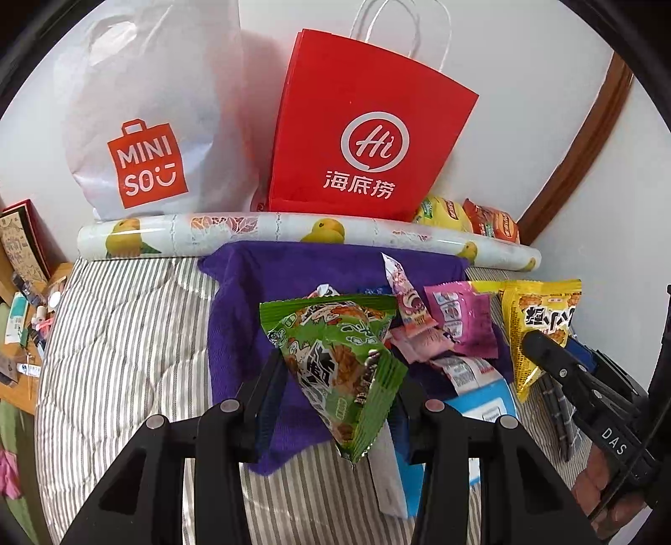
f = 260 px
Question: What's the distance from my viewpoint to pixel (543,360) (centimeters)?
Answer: ~11.7 cm

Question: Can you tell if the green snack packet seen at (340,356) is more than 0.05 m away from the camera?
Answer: yes

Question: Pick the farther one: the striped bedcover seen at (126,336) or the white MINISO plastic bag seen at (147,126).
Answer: the striped bedcover

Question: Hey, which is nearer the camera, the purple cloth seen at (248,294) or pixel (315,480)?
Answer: pixel (315,480)

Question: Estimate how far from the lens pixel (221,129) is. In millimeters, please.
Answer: ~205 mm

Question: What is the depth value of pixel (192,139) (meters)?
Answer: ~0.195 m

